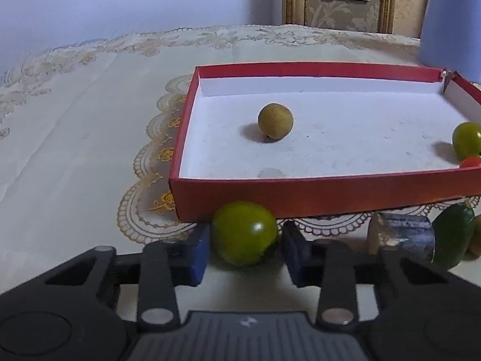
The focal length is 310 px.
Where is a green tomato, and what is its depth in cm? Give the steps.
Pixel: (244, 228)
Edge pixels: (244, 201), (244, 265)
Size in pixels = 265 - 201 = 64 px
Real size ≈ 3.2 cm
Distance from the camera = focal length · real size / size in pixels = 310 · 3.2 / 64 = 15.5 cm
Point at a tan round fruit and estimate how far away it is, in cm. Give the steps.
Pixel: (276, 119)
Edge pixels: (262, 108), (288, 133)
Size in pixels = √((288 - 262)² + (133 - 108)²) = 36 px
Real size ≈ 2.8 cm
Distance from the camera = focal length · real size / size in pixels = 310 · 2.8 / 36 = 24.1 cm
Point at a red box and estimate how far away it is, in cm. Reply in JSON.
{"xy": [367, 143], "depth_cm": 24.5}
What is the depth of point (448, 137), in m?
0.25
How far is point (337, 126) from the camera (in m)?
0.27
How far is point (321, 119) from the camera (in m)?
0.28
